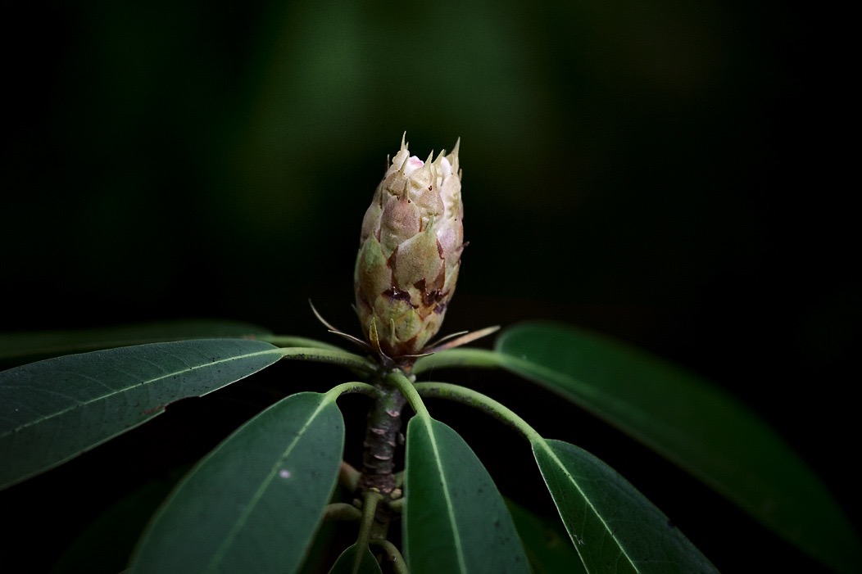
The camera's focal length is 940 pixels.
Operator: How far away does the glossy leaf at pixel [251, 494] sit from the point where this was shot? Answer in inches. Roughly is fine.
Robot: Maybe 6 in.
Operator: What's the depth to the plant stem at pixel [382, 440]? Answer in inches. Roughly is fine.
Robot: Roughly 8 in from the viewpoint.
